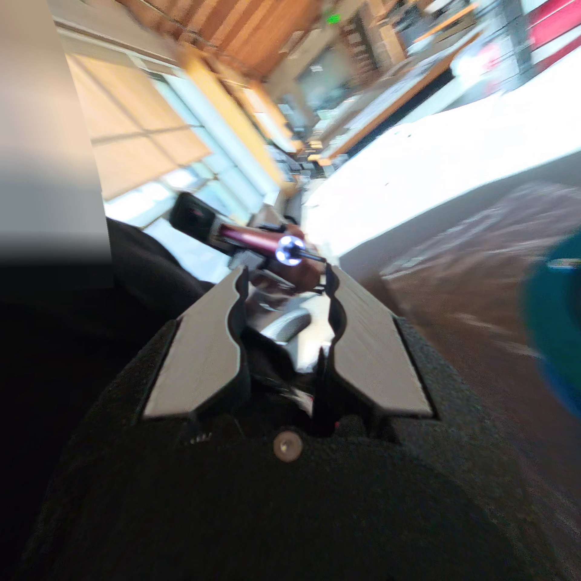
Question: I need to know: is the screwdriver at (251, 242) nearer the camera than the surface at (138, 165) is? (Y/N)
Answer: Y.

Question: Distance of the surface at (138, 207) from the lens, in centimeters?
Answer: 222.2 centimeters.

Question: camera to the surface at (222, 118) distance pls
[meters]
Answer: 4.273 meters.

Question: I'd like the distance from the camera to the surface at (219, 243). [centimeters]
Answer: 31.0 centimeters.

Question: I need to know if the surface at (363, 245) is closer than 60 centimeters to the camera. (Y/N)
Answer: Y.

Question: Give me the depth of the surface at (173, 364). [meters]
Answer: 0.074 meters.

